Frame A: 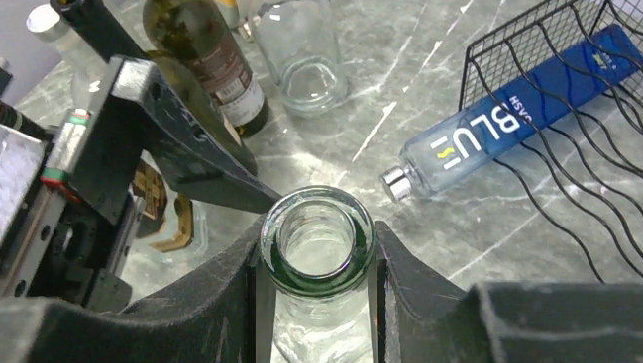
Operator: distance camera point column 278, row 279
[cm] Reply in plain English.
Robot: The distance between the camera and point column 278, row 279 comes out to 12.5 cm.
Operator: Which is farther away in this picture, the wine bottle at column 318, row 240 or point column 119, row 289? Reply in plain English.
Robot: Checking the wine bottle at column 318, row 240 against point column 119, row 289, the farther from the camera turns out to be point column 119, row 289.
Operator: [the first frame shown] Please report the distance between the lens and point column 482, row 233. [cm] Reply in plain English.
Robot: From where the picture was taken, point column 482, row 233 is about 46.2 cm away.
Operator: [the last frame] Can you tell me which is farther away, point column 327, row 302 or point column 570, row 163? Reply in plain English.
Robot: In terms of distance to the camera, between point column 327, row 302 and point column 570, row 163 the larger belongs to point column 570, row 163.
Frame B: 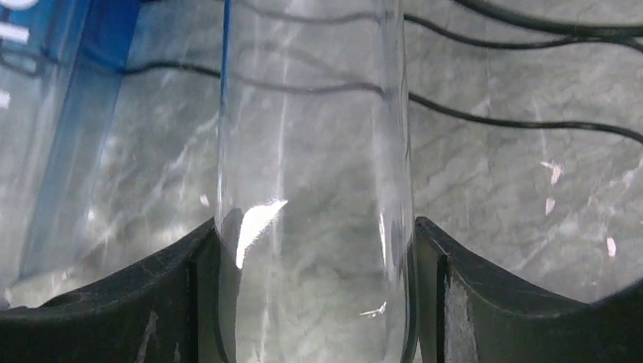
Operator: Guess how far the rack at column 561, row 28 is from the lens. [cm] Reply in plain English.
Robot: The rack at column 561, row 28 sits 19.6 cm from the camera.
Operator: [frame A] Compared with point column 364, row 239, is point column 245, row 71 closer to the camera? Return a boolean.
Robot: False
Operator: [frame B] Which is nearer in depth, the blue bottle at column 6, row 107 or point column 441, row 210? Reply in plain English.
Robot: Comparing the blue bottle at column 6, row 107 with point column 441, row 210, the nearer to the camera is the blue bottle at column 6, row 107.
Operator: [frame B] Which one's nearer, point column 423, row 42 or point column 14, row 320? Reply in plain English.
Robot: Between point column 423, row 42 and point column 14, row 320, the lens is nearest to point column 14, row 320.
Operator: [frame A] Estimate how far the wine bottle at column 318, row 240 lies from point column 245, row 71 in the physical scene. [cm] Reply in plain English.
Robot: Measured in 3D, the distance from point column 245, row 71 to the wine bottle at column 318, row 240 is 38.4 cm.
